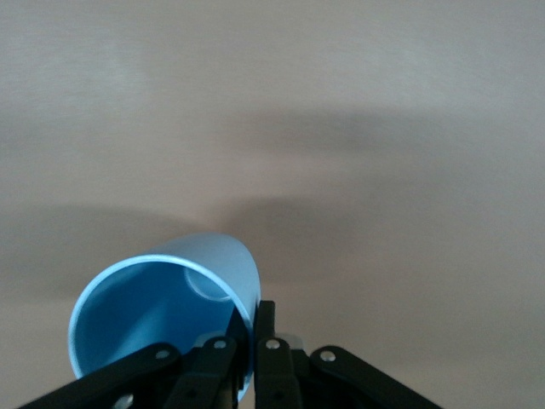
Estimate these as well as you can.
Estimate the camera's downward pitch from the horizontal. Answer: 70°.
